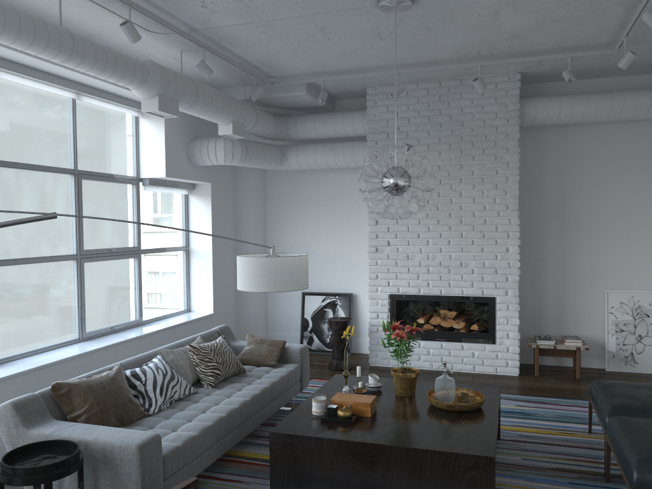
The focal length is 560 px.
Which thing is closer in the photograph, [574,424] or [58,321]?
[574,424]

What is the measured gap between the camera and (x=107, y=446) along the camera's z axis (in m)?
2.93

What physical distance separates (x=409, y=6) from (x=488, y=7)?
61 centimetres

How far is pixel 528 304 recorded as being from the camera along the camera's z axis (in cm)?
654

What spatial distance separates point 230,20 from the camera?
4.35 meters

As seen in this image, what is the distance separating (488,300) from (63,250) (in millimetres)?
19319

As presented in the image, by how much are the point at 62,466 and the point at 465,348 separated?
14.7ft

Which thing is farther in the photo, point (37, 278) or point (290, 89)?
point (37, 278)

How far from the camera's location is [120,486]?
290 centimetres

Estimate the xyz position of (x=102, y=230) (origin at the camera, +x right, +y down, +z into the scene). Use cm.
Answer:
(-970, -62, 2454)

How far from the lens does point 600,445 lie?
412cm

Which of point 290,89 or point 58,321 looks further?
point 58,321

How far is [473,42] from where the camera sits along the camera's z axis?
4955mm

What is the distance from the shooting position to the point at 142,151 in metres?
5.97

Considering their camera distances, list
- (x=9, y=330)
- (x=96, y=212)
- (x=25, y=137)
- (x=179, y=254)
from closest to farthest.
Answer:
1. (x=9, y=330)
2. (x=25, y=137)
3. (x=96, y=212)
4. (x=179, y=254)

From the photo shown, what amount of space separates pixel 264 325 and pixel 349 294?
126 centimetres

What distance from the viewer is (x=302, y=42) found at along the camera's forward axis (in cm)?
490

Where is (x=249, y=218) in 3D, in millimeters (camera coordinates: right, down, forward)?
(-1000, -336, 7363)

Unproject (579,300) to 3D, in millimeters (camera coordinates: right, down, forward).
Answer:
(2857, 629, 6373)

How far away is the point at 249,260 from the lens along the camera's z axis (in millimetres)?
3229

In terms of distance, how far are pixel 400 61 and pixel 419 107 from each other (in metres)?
0.86

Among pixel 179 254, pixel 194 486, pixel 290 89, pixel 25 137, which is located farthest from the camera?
pixel 179 254

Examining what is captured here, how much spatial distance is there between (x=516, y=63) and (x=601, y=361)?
3400 mm
